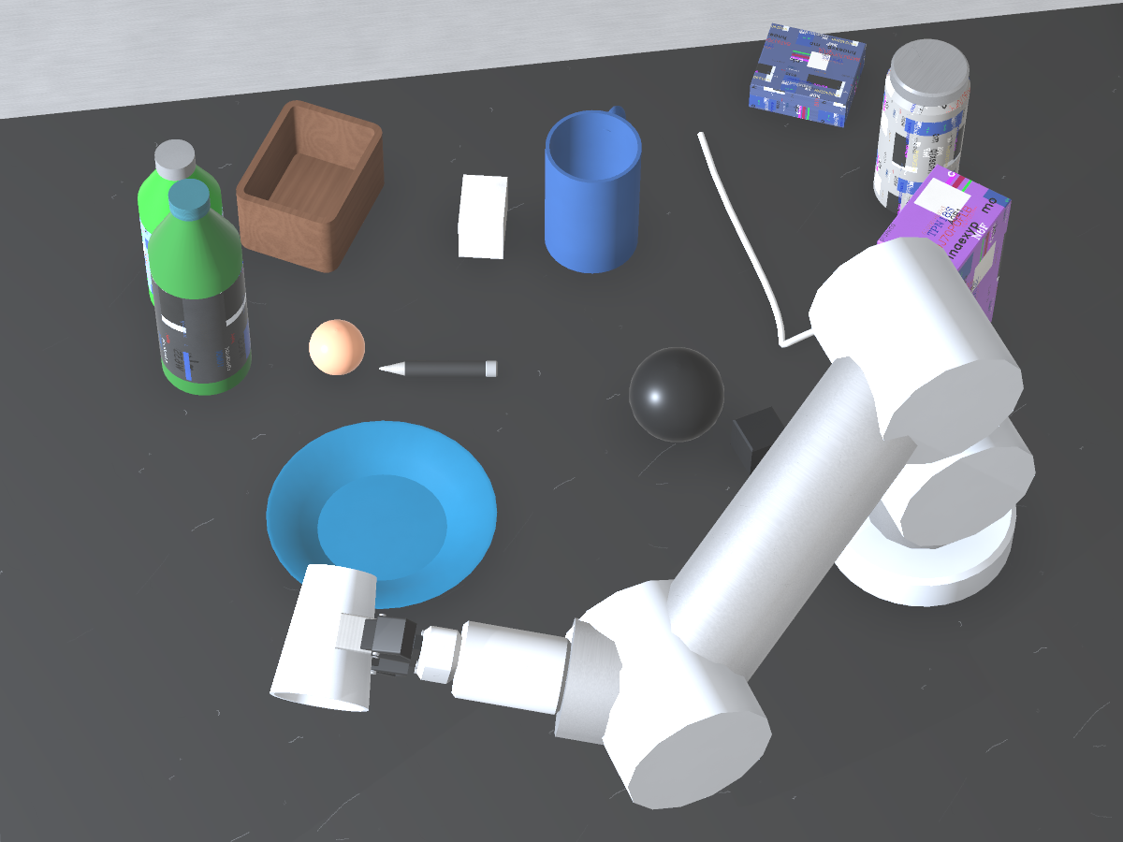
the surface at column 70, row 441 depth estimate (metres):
2.8
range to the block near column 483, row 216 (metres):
2.9
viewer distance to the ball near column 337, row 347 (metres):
2.8
